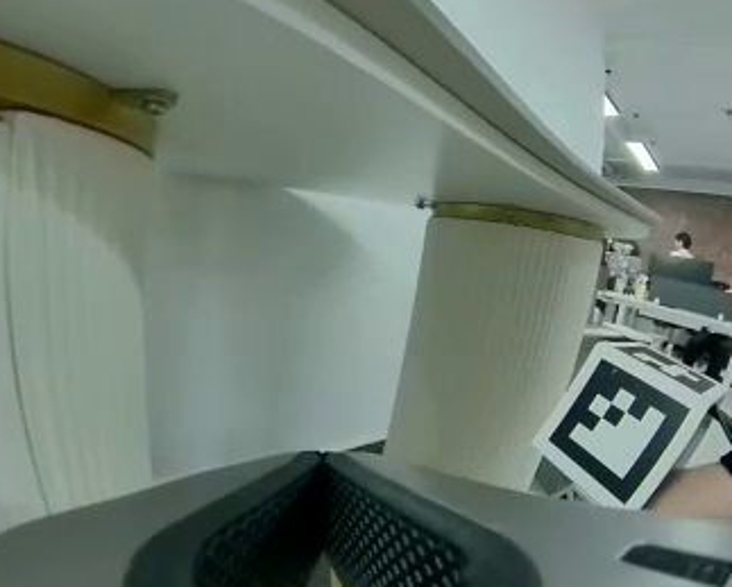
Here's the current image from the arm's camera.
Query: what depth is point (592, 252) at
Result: 44.3 centimetres.
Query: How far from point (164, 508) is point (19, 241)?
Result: 10.7 centimetres.
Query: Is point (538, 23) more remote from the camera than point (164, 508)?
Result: Yep.
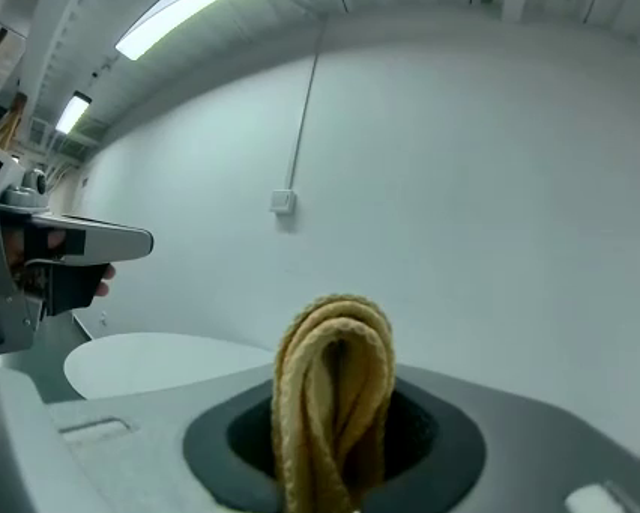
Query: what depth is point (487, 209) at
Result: 58.1 centimetres.
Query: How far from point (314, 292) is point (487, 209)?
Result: 62.0 centimetres.
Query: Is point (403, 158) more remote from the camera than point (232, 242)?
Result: Nope.
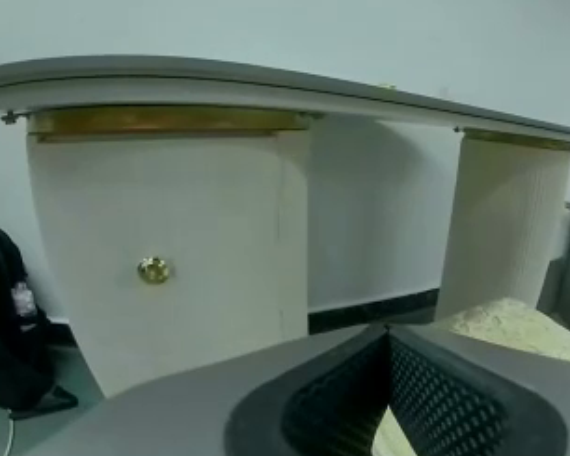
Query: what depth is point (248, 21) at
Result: 63.2 centimetres.
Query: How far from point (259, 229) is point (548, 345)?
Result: 42.6 centimetres.
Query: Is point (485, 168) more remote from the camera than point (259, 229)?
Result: Yep.
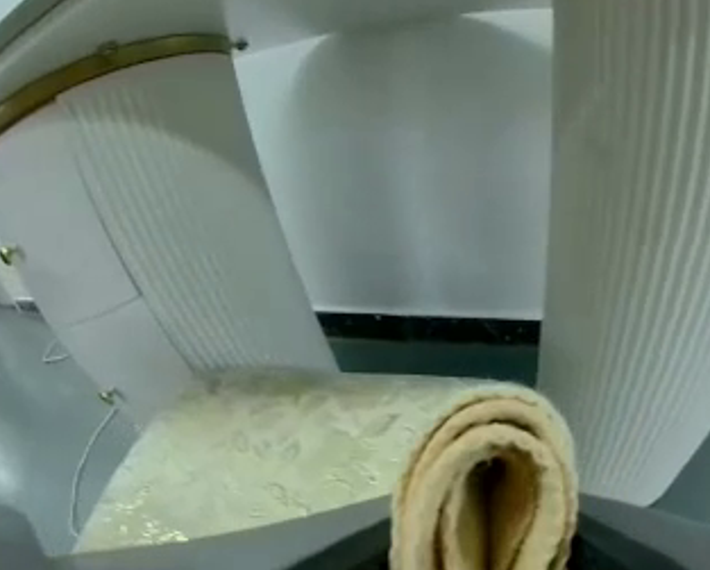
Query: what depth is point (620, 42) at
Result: 15.3 centimetres.
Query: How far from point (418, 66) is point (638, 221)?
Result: 52.7 centimetres.
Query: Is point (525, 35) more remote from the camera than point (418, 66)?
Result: Nope.
